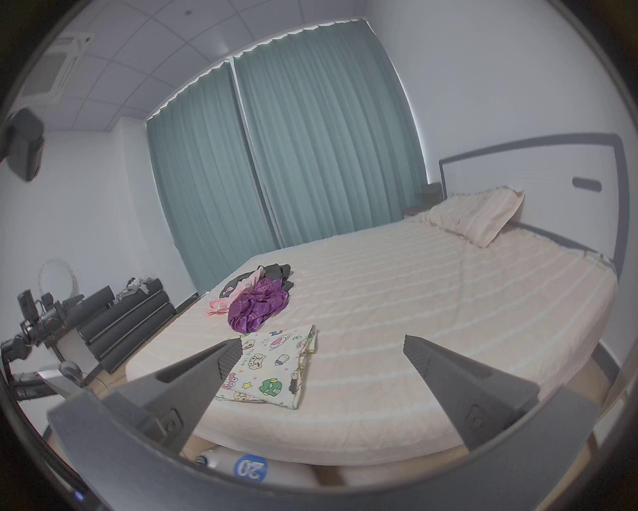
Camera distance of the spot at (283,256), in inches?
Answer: 54.0 in
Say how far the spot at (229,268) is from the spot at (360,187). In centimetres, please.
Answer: 185.6 cm
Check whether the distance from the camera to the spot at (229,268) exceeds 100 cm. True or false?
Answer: True
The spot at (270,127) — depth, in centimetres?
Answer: 150.3 cm
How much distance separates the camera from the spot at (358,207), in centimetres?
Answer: 172.9 cm
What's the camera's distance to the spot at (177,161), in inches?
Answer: 65.4 in
